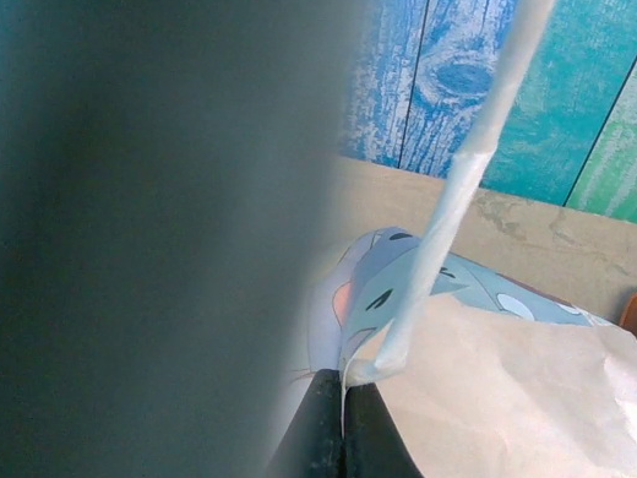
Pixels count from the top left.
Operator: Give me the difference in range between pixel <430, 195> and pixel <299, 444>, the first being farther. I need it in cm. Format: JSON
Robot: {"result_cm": 44.4}
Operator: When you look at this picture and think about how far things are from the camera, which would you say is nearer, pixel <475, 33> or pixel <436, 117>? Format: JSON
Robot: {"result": "pixel <475, 33>"}
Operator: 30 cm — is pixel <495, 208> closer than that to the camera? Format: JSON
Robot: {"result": false}
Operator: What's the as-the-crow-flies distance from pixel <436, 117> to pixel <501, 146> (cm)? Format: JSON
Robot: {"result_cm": 7.6}
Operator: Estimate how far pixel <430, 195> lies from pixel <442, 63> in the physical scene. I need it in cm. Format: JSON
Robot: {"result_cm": 13.5}
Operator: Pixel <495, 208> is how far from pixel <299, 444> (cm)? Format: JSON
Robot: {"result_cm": 47.5}
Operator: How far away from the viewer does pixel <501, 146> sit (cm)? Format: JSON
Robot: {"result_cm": 50.1}
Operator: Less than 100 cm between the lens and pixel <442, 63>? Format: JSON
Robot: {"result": true}
